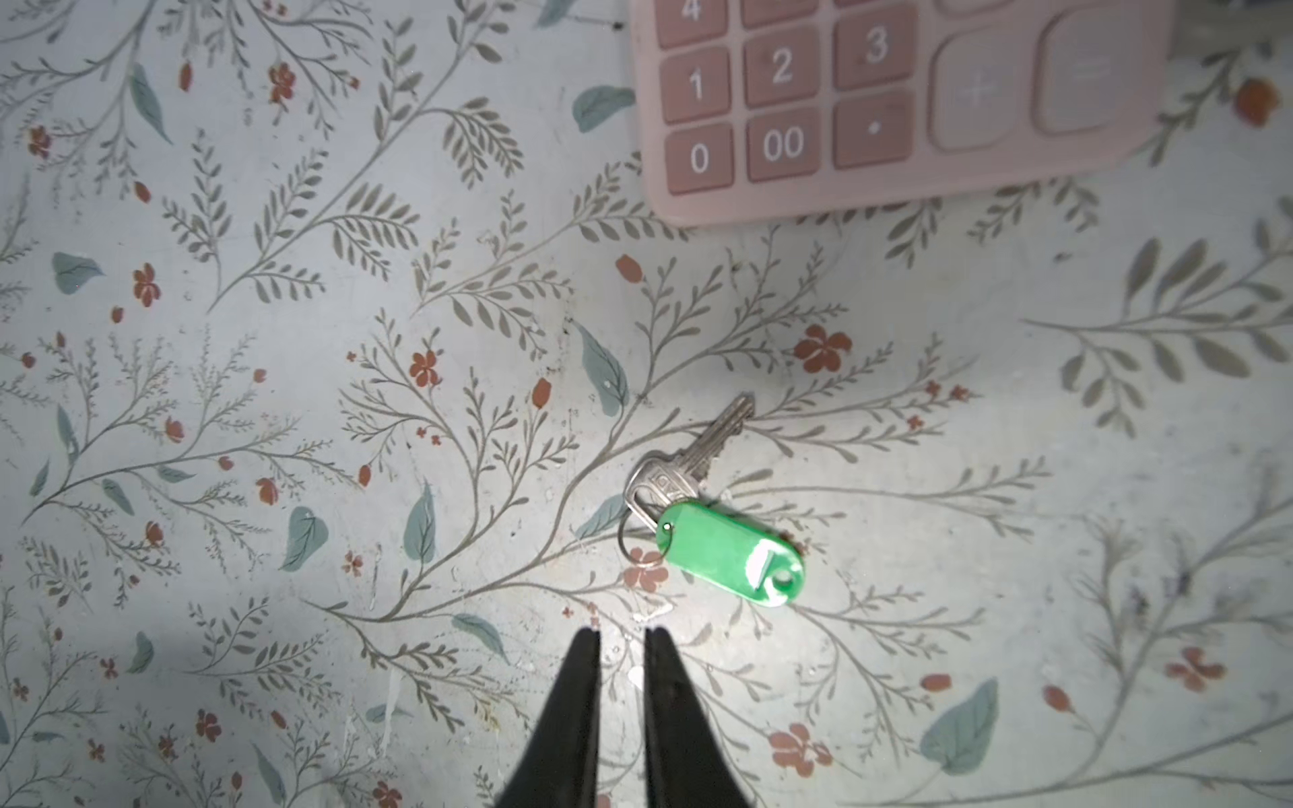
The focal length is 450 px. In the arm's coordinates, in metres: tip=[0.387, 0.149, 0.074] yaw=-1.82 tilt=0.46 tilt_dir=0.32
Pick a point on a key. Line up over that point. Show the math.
Key: at (669, 479)
Going straight down, the gripper lands at: (664, 537)
Offset right in the picture ≈ 0.000 m
Offset up in the picture ≈ 0.019 m
Picture right, in the arm's axes = (cos(yaw), sin(yaw)) = (cos(-1.82), sin(-1.82)) = (-0.247, -0.969)
Picture up, in the arm's axes = (-sin(yaw), cos(yaw)) = (0.969, -0.247)
Move = offset right * picture right + offset up * picture up = 0.000 * (-0.247, -0.969) + 0.019 * (0.969, -0.247) = (0.018, -0.005) m
Goal = tip + move = (0.387, 0.149) + (0.018, -0.005) = (0.405, 0.144) m
Length of the move = sqrt(0.018^2 + (-0.005)^2) = 0.019 m
Lined up before moving (within 0.02 m)? 0.019 < 0.02, so yes
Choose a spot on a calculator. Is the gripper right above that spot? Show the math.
Calculator: at (873, 139)
Going straight down, the gripper lands at: (664, 537)
Offset right in the picture ≈ 0.055 m
Offset up in the picture ≈ 0.108 m
Picture right, in the arm's axes = (cos(yaw), sin(yaw)) = (cos(-1.82), sin(-1.82)) = (-0.247, -0.969)
Picture up, in the arm's axes = (-sin(yaw), cos(yaw)) = (0.969, -0.247)
Move = offset right * picture right + offset up * picture up = 0.055 * (-0.247, -0.969) + 0.108 * (0.969, -0.247) = (0.091, -0.080) m
Goal = tip + move = (0.387, 0.149) + (0.091, -0.080) = (0.478, 0.069) m
Length of the move = sqrt(0.091^2 + (-0.080)^2) = 0.121 m
Lined up (within 0.02 m)? 0.121 >= 0.02, so no
